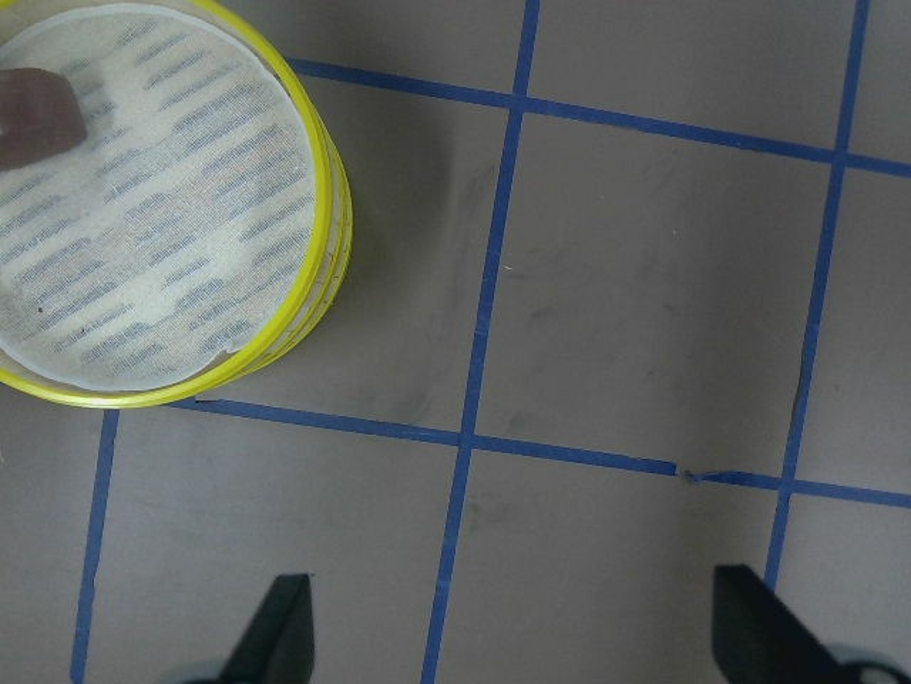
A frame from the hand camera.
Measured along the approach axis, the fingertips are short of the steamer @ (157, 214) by 8 inches.
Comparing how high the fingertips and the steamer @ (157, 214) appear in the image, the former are lower.
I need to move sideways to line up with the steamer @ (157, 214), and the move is 7 inches left.
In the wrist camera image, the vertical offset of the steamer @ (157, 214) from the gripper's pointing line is 4 inches up.
